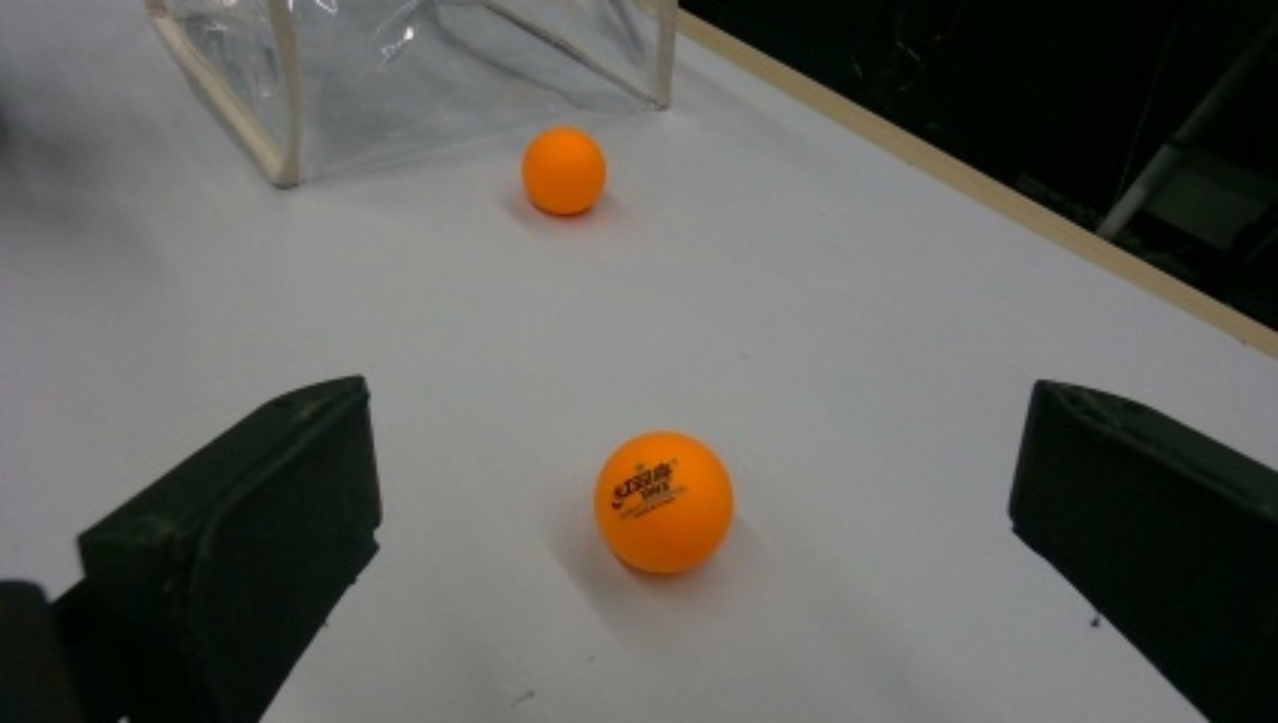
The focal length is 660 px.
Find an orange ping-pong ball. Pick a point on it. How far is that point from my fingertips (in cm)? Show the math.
Where the fingertips would meet: at (689, 398), depth ≈ 11.2 cm
Orange ping-pong ball: at (664, 489), depth ≈ 17.2 cm
Forward = object depth - fingertip depth = 17.2 - 11.2 = 6.0 cm
Right of the fingertips ≈ -0.2 cm
Down from the fingertips ≈ 2.7 cm
Straight-line distance = √(forward² + right² + down²) = √(6.0² + (-0.2)² + 2.7²) = 6.6 cm
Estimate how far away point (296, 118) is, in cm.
28.0
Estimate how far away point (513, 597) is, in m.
0.182
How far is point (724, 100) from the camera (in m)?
0.449
